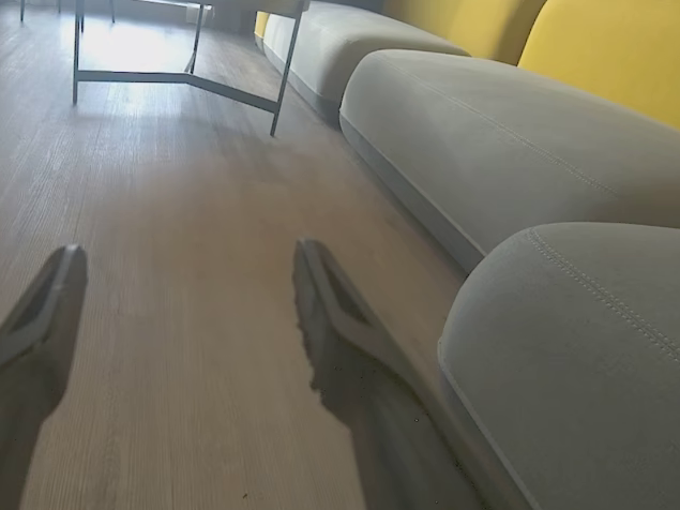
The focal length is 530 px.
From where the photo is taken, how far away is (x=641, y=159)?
104.5 cm

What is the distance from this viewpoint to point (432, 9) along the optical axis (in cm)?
247.2

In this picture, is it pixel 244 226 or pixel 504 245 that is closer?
pixel 504 245

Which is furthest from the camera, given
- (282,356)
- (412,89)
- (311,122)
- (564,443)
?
(311,122)

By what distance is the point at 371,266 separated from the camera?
1215 mm

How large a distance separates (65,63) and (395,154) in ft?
5.01

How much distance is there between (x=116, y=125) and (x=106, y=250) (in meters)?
0.72

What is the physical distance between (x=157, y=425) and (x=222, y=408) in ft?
0.32

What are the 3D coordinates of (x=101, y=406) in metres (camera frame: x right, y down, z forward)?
(-0.329, 0.216, 0.704)

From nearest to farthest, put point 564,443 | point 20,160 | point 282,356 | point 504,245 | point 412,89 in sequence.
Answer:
point 564,443 < point 504,245 < point 282,356 < point 20,160 < point 412,89

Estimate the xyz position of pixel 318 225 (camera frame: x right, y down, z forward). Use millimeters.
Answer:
(-53, -73, 1310)

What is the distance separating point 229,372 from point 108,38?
2.37 metres

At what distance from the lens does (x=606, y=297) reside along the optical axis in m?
0.62

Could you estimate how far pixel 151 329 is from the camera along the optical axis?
2.821 ft

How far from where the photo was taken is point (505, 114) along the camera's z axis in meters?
1.21

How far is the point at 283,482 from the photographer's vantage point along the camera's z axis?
0.70 m

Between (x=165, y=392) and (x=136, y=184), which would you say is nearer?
(x=165, y=392)

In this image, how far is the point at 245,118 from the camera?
73.37 inches

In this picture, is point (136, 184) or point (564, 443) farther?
point (136, 184)

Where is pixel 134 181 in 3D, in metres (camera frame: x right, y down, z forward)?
(-0.522, -0.185, 1.271)

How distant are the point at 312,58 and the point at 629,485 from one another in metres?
1.86

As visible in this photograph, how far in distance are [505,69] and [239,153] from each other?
817mm

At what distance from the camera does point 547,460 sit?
25.15 inches
